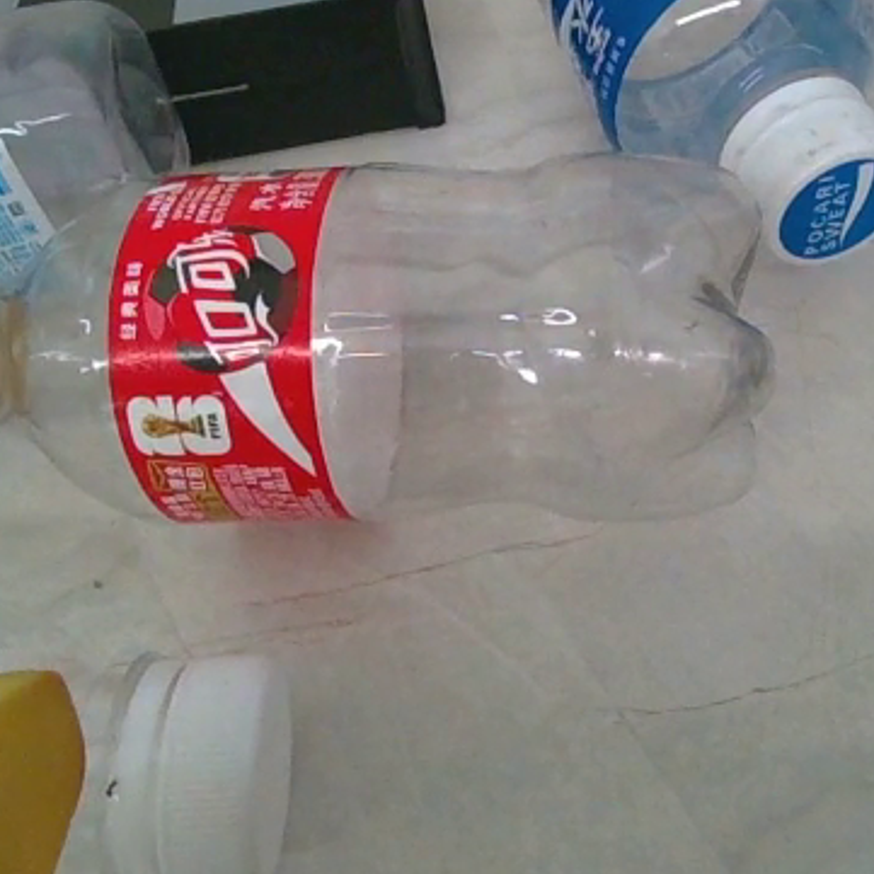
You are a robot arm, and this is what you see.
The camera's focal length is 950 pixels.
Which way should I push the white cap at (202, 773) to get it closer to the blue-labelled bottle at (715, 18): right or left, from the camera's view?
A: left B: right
B
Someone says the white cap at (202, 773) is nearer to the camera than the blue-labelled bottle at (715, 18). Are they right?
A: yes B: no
A
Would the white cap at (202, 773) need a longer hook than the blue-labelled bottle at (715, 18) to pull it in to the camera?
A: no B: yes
A
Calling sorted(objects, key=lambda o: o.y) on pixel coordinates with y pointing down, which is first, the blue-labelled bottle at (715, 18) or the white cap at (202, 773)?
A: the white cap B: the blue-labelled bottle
B
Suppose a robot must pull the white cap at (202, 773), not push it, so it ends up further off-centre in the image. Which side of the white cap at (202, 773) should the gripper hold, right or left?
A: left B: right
A
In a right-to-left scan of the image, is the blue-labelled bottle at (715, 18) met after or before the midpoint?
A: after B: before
B
